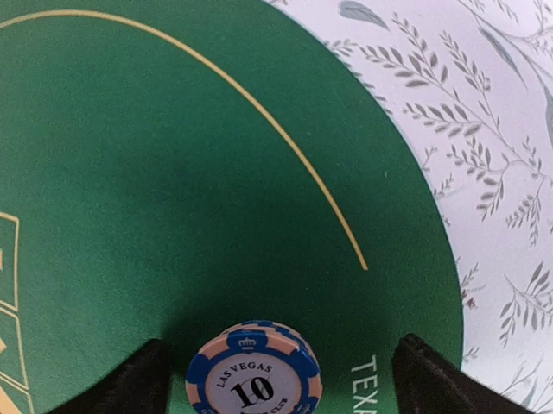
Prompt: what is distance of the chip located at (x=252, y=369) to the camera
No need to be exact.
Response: roughly 7 cm

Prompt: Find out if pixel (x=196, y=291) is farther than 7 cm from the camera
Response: yes

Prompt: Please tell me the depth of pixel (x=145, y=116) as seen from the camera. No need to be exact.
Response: roughly 10 cm

